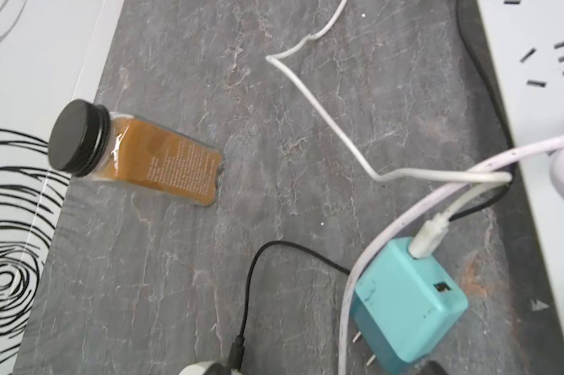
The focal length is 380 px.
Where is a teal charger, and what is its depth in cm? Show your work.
Pixel: (408, 300)
Opposite edges: (369, 343), (438, 263)
Size in the image = sqrt((438 - 369)**2 + (343 - 263)**2) = 106 px
Real size ~ 4.9 cm
Distance = focal length * real size / size in the image = 380 * 4.9 / 106 = 17.6 cm
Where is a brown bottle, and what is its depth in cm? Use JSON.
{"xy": [104, 145], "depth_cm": 22.6}
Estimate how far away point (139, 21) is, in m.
0.432
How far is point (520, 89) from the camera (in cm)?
17.2
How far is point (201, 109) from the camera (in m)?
0.335
